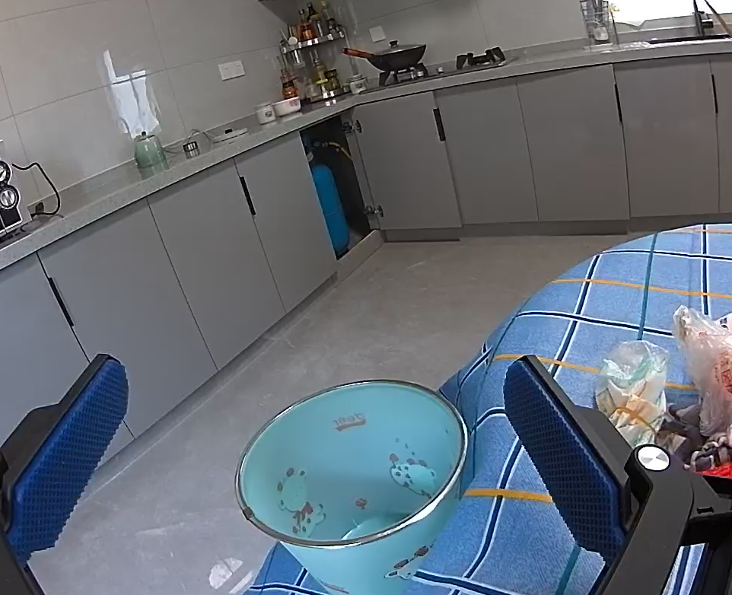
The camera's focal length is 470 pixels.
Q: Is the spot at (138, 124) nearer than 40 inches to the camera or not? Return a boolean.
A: False
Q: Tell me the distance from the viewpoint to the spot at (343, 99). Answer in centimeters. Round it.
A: Around 224 centimeters.
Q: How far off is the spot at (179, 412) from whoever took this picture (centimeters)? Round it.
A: Around 151 centimeters.
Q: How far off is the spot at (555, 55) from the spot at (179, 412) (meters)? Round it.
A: Around 2.06 meters.
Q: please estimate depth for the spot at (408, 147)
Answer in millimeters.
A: Around 2186 millimeters.
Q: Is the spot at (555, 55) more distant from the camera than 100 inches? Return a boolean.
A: False
